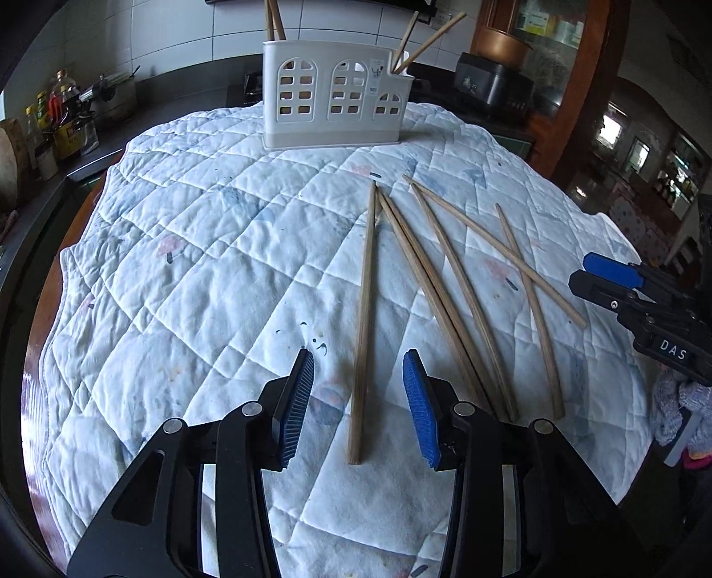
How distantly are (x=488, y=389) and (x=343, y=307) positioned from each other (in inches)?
4.01

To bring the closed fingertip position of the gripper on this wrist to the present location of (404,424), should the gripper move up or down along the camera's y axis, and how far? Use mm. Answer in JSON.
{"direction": "down", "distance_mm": 36}

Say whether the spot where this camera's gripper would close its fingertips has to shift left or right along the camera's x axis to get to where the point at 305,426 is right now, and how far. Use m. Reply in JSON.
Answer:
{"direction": "left", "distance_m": 0.026}

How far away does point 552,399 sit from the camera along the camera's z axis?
140 mm

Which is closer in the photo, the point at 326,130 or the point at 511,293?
the point at 511,293

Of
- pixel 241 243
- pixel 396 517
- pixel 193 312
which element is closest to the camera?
pixel 396 517

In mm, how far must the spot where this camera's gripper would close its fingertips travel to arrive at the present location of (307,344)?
35

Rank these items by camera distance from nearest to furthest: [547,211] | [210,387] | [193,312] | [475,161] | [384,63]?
[210,387]
[193,312]
[384,63]
[547,211]
[475,161]

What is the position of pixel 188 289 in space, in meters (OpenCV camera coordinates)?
(-0.116, 0.001, 0.161)

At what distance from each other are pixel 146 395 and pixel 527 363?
241 mm

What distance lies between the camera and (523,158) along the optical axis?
2.965 feet

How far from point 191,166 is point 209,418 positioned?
0.293 metres

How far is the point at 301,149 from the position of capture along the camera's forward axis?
30.8cm

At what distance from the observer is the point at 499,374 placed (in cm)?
14.8

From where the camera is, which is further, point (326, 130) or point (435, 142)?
point (435, 142)

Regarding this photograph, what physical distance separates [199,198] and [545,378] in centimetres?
33.2

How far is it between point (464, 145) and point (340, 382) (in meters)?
0.450

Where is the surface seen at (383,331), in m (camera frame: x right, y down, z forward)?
(0.015, 0.026, 0.162)

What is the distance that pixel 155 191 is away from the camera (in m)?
0.231

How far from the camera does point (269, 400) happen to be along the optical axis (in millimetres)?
84

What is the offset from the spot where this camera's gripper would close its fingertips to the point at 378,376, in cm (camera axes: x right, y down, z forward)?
(1.1, 1.4, 1.3)

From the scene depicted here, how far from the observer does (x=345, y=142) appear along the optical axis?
324 mm

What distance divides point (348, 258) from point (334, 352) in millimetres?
73

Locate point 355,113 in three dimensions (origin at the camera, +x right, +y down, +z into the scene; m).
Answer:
(-0.004, -0.220, 0.296)

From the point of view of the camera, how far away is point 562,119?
2.317 ft

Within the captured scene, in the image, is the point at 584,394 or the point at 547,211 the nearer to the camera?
the point at 584,394

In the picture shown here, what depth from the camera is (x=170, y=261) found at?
0.173 meters
